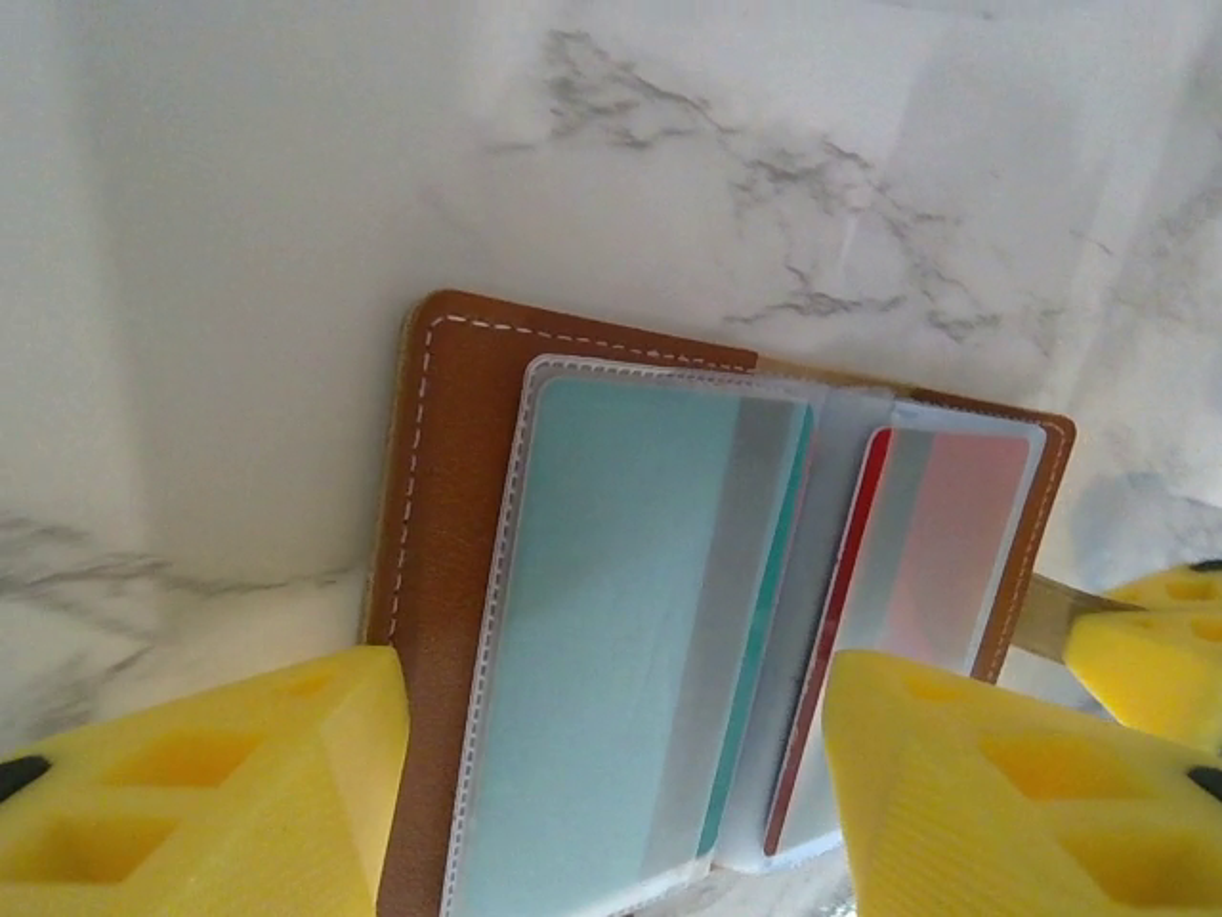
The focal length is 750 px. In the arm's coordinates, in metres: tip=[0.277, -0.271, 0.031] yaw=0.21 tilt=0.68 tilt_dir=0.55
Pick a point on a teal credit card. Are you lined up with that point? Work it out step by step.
Teal credit card: pixel (652, 495)
Where the gripper would land if lowered vertically: (562, 645)
Error right in the picture ≈ 0.015 m
Error up in the picture ≈ 0.019 m
Picture right, in the arm's axes = (cos(yaw), sin(yaw)) = (cos(0.21), sin(0.21)) = (0.978, 0.208)
Picture up, in the arm's axes = (-sin(yaw), cos(yaw)) = (-0.208, 0.978)
Move = error right × picture right + error up × picture up = 0.015 × (0.978, 0.208) + 0.019 × (-0.208, 0.978) = (0.011, 0.022) m
Target = tip + move = (0.277, -0.271) + (0.011, 0.022) = (0.288, -0.249) m
Distance to move = √(0.011² + 0.022²) = 0.025 m
Lined up (within 0.02 m)? 0.025 ≥ 0.02, so no
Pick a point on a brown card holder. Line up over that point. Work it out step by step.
Brown card holder: pixel (468, 352)
Where the gripper would land if lowered vertically: (562, 645)
Error right in the picture ≈ -0.011 m
Error up in the picture ≈ 0.041 m
Picture right, in the arm's axes = (cos(yaw), sin(yaw)) = (cos(0.21), sin(0.21)) = (0.978, 0.208)
Picture up, in the arm's axes = (-sin(yaw), cos(yaw)) = (-0.208, 0.978)
Move = error right × picture right + error up × picture up = -0.011 × (0.978, 0.208) + 0.041 × (-0.208, 0.978) = (-0.019, 0.038) m
Target = tip + move = (0.277, -0.271) + (-0.019, 0.038) = (0.258, -0.233) m
Distance to move = √((-0.019)² + 0.038²) = 0.042 m
Lined up already (within 0.02 m)? 0.042 ≥ 0.02, so no
